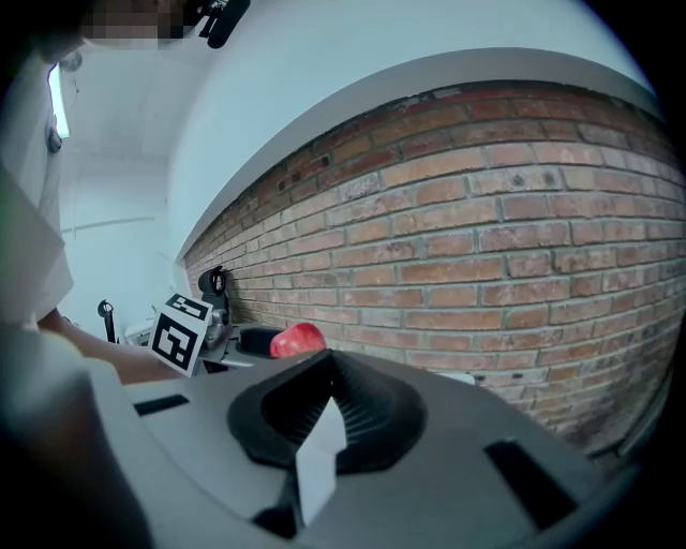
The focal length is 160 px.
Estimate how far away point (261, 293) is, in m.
0.708
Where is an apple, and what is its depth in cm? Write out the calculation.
Location: (301, 338)
Endpoints: (270, 344), (321, 334)
Size in pixels = sqrt((321 - 270)^2 + (344 - 334)^2) = 52 px
True size ≈ 7.0 cm
Distance = focal length * true size / size in pixels = 160 * 7.0 / 52 = 21.5 cm
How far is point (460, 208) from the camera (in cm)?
27.8
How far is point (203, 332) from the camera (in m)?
0.147
